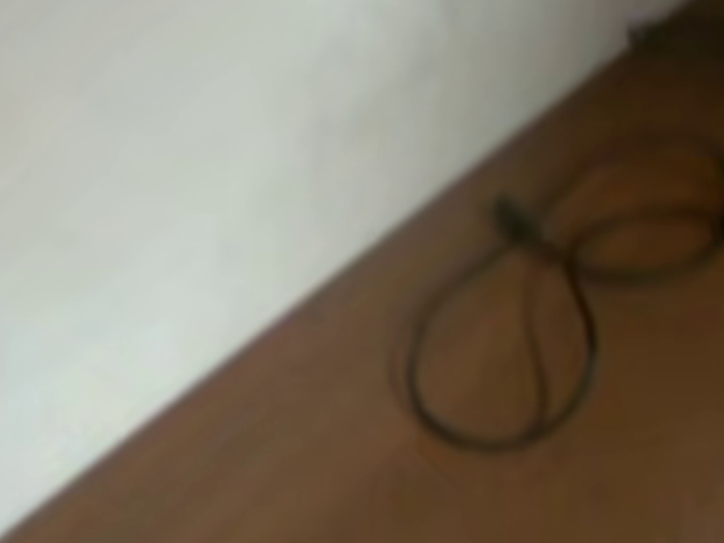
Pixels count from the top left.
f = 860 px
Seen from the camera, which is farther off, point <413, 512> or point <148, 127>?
point <413, 512>
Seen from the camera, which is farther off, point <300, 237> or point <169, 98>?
point <300, 237>
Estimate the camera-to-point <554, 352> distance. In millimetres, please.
634
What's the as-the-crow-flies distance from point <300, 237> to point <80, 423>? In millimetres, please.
212
